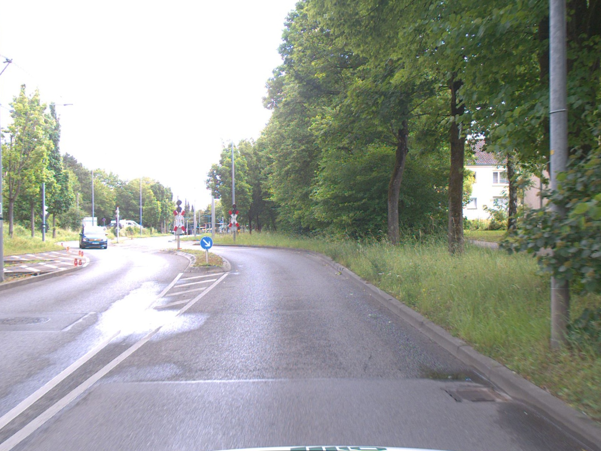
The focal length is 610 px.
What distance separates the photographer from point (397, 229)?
23188 mm

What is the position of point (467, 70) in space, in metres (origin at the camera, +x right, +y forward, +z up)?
(2.71, 9.79, 2.39)

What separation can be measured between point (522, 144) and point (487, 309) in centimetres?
253

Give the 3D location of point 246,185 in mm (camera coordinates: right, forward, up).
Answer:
(-4911, 55113, 3433)

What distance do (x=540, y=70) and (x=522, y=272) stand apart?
3385 millimetres

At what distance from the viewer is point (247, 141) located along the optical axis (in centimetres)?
6476

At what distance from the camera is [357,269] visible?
1647cm

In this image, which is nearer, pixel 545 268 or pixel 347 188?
pixel 545 268

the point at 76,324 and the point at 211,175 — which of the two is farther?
the point at 211,175

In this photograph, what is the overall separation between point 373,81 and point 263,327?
1223cm

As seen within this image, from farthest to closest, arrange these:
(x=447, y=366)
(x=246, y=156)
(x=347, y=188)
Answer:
(x=246, y=156) → (x=347, y=188) → (x=447, y=366)

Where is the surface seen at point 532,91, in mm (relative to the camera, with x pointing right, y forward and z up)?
(3499, 9117, 1931)

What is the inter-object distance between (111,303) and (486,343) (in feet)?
24.8

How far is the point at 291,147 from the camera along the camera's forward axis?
31.6 m

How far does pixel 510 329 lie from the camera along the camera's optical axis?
6.96 metres

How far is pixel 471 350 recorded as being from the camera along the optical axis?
21.9 ft

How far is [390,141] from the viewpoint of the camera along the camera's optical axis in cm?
2473

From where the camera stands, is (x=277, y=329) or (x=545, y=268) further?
(x=277, y=329)

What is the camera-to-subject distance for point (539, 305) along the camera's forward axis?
7.31 m

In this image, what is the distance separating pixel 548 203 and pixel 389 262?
8.43 m

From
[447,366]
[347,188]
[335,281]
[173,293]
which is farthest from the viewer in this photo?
[347,188]

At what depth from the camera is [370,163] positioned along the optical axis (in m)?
27.5

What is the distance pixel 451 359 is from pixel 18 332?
232 inches
